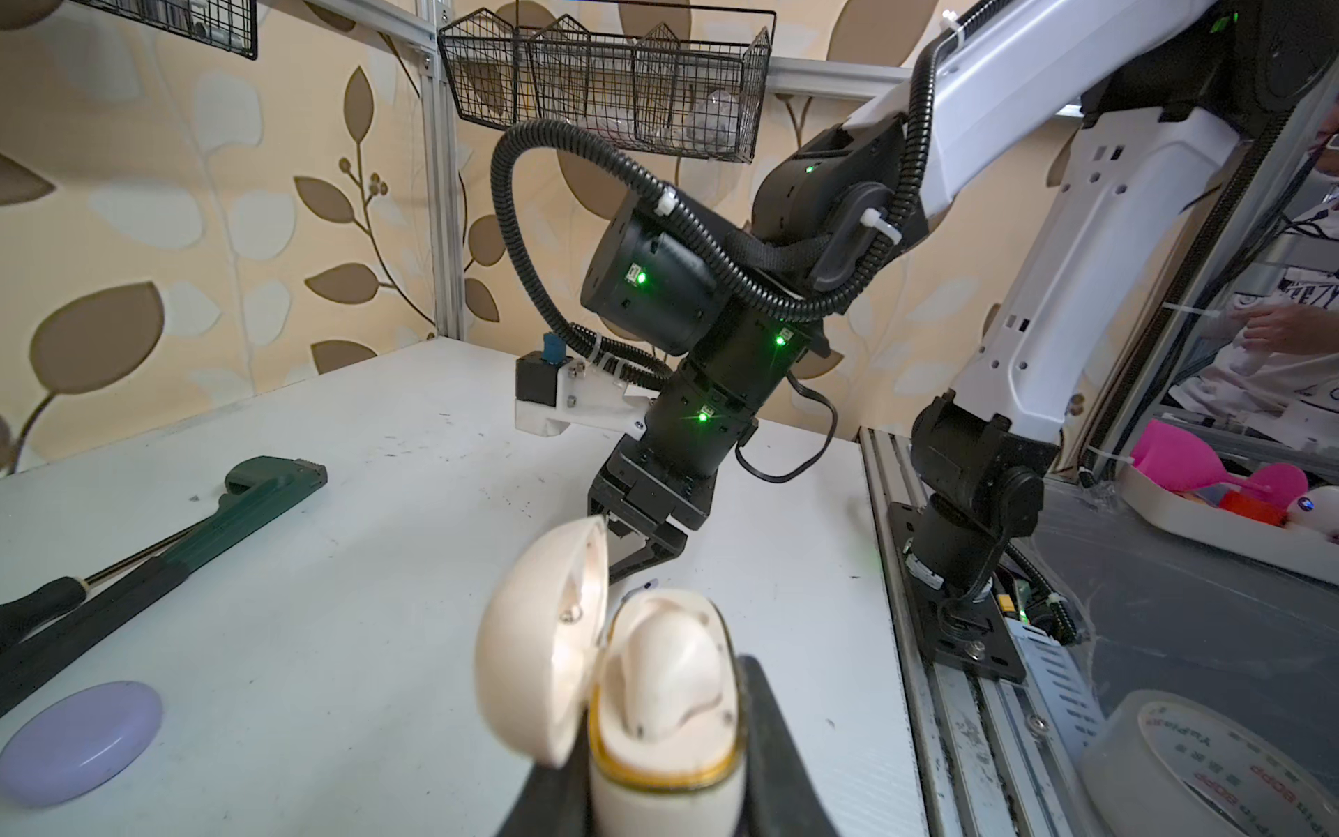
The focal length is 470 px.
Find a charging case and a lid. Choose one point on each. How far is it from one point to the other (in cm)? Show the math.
Charging case: pixel (653, 669), depth ≈ 6.4 cm
Lid: pixel (541, 623), depth ≈ 7.1 cm
Gap across the image ≈ 1.7 cm
Depth gap = 7.1 - 6.4 = 0.7 cm
Straight-line distance = sqrt(gap across the image^2 + depth gap^2) = sqrt(1.7^2 + 0.7^2) = 1.8 cm
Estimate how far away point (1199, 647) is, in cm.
38.6
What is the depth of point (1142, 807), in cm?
23.9
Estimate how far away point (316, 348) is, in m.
0.632
